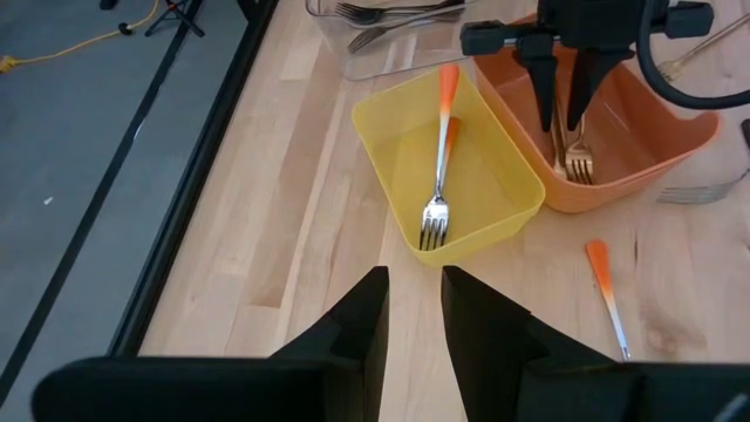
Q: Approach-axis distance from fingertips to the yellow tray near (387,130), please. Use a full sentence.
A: The fingertips would draw level with the yellow tray near (387,130) after a forward move of 0.351 metres.
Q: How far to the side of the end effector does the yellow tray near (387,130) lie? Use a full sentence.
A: Relative to the jaws, the side-to-side position of the yellow tray near (387,130) is 0.001 metres to the left.
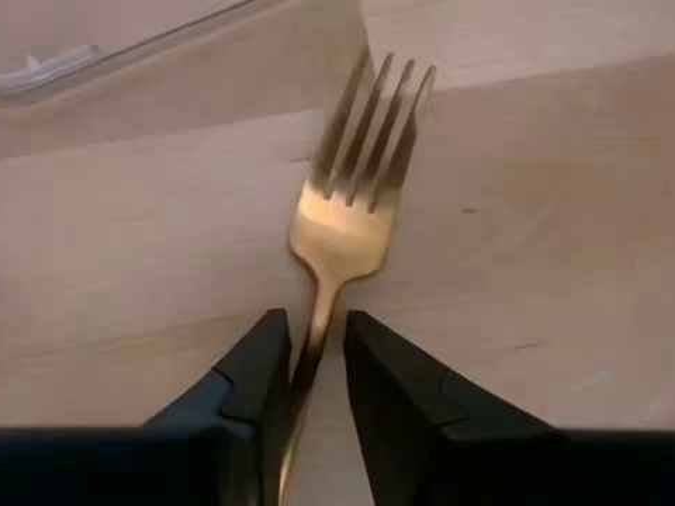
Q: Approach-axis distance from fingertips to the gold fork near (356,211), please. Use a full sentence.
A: The fingertips would draw level with the gold fork near (356,211) after a forward move of 0.008 metres.
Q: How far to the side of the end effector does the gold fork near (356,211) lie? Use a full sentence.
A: Relative to the jaws, the side-to-side position of the gold fork near (356,211) is 0.008 metres to the right.
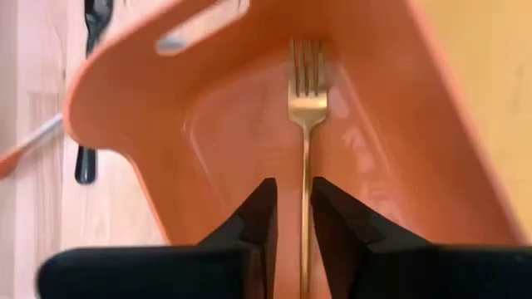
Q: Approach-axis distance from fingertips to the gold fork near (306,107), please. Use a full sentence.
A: The fingertips would draw level with the gold fork near (306,107) after a forward move of 0.063 metres.
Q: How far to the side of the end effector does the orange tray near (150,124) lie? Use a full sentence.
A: Relative to the jaws, the side-to-side position of the orange tray near (150,124) is 0.077 metres to the left.
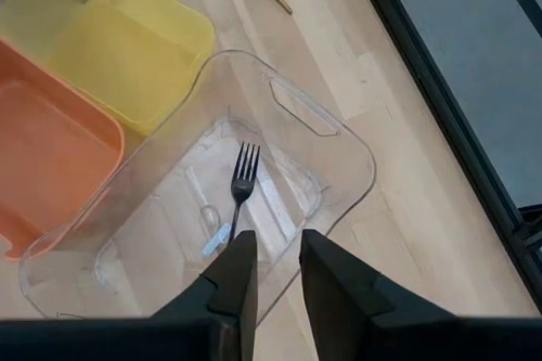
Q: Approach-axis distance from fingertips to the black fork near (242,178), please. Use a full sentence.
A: The fingertips would draw level with the black fork near (242,178) after a forward move of 0.264 metres.
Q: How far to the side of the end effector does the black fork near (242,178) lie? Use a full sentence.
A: Relative to the jaws, the side-to-side position of the black fork near (242,178) is 0.012 metres to the left.
